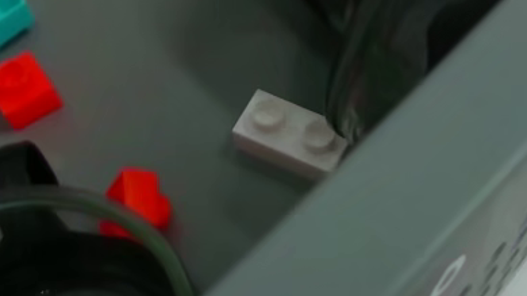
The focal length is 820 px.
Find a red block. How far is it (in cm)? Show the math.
Position in the image: (23, 93)
Edges: (5, 61), (38, 118)
Size in the image = sqrt((38 - 5)**2 + (118 - 61)**2) = 66 px
True size ~ 1.8 cm
Distance = focal length * true size / size in the image = 820 * 1.8 / 66 = 22.4 cm
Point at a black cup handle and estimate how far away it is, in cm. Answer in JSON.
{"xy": [15, 165], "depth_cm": 20.4}
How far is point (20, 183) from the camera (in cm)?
20.2
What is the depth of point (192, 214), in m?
0.232
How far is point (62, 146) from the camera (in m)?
0.242
